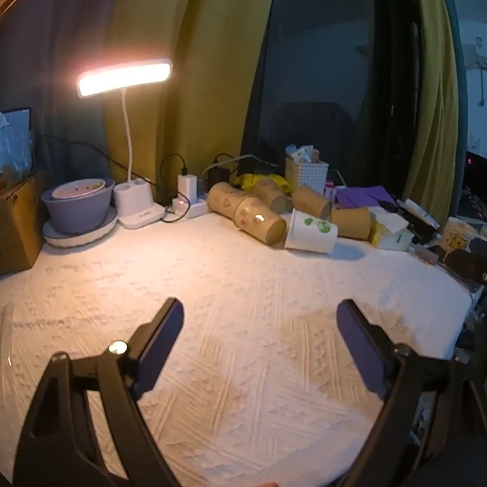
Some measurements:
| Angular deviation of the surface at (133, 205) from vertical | 7 deg |
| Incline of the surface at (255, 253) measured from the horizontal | 0 deg |
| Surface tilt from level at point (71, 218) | 72 deg |
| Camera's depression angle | 29 deg |
